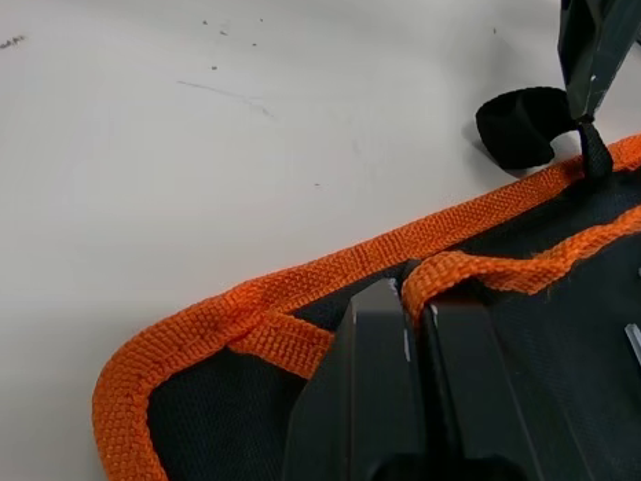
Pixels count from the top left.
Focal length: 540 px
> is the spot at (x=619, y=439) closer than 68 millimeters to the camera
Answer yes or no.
No
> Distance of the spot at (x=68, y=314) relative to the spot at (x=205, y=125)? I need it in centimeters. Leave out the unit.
5.0
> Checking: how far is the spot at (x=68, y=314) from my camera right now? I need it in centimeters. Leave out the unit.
9.8
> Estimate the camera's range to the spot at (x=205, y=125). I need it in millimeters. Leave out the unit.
124
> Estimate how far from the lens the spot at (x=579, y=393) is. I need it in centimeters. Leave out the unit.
13.5
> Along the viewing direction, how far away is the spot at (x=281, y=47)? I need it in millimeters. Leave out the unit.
140
